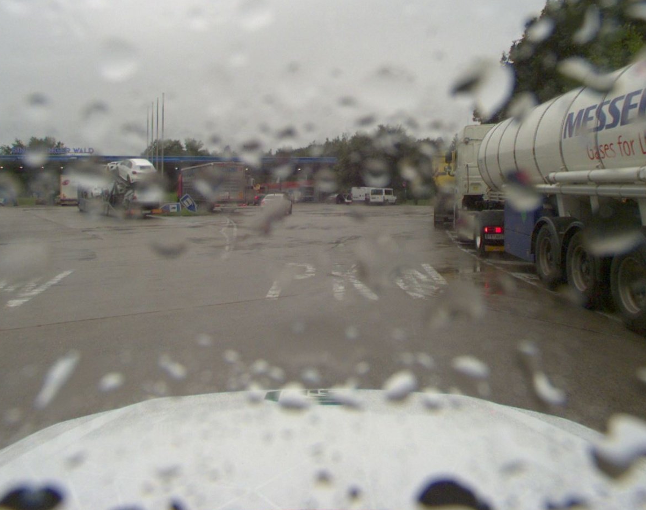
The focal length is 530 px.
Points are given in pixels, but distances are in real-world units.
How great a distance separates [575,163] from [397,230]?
13.1 metres

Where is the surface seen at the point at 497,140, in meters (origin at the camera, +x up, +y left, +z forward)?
(2.57, -3.88, 11.94)

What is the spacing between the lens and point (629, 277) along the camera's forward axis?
6198mm

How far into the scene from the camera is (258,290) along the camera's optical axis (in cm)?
821

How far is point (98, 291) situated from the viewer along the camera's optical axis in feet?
26.2

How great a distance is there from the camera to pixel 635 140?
601cm

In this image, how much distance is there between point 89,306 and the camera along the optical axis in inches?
274

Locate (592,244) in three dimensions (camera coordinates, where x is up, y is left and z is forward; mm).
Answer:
(156, -3320, 6797)

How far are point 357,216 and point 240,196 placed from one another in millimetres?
12929

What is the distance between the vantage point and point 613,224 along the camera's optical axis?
6583 millimetres

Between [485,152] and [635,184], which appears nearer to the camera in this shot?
[635,184]

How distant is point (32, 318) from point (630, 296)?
22.7 feet

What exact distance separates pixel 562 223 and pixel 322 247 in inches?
287

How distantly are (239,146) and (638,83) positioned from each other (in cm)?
3779

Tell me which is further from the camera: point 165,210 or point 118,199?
point 118,199

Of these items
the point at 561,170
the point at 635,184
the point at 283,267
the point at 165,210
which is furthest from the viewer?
the point at 165,210

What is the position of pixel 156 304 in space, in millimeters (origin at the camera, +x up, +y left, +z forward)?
(-633, 2271, 7214)

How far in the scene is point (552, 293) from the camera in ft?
26.7

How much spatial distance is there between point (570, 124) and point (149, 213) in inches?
1089

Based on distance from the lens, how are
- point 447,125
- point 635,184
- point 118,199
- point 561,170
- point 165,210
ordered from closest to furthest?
point 635,184 < point 561,170 < point 447,125 < point 165,210 < point 118,199

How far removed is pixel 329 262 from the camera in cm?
1138

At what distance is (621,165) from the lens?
6.50 m

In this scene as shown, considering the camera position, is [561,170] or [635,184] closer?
[635,184]
